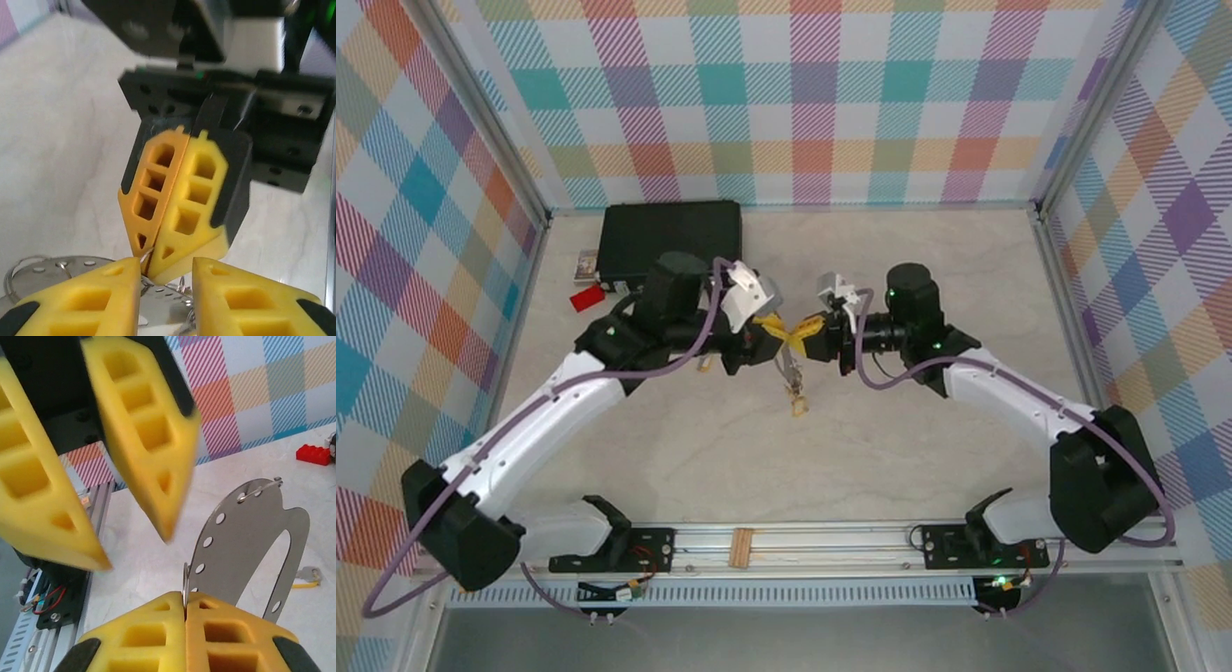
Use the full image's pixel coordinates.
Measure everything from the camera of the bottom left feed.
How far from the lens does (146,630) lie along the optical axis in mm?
72

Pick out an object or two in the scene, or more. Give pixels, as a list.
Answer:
- silver perforated plate (240, 546)
- keyring (184, 577)

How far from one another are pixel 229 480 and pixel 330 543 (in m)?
0.249

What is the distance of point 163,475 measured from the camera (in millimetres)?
80

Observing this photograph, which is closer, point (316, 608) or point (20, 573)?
point (316, 608)

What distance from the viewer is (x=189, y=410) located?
84 mm

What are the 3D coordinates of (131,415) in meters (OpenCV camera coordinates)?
(-0.011, -0.026, 0.081)

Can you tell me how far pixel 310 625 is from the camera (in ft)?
0.995

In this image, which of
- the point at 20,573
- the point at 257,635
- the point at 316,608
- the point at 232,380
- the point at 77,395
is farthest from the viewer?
the point at 232,380

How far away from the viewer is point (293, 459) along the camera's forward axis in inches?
22.26

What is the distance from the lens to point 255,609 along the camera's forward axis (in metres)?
0.340

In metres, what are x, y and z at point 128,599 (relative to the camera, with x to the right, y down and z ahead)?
(-0.060, 0.145, 0.420)

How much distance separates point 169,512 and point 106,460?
0.674 metres

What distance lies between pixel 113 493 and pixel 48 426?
23.13 inches

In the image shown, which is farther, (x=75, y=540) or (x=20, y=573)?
(x=20, y=573)

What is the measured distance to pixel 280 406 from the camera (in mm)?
662

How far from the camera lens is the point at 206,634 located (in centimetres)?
7.1

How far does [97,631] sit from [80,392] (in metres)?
0.094
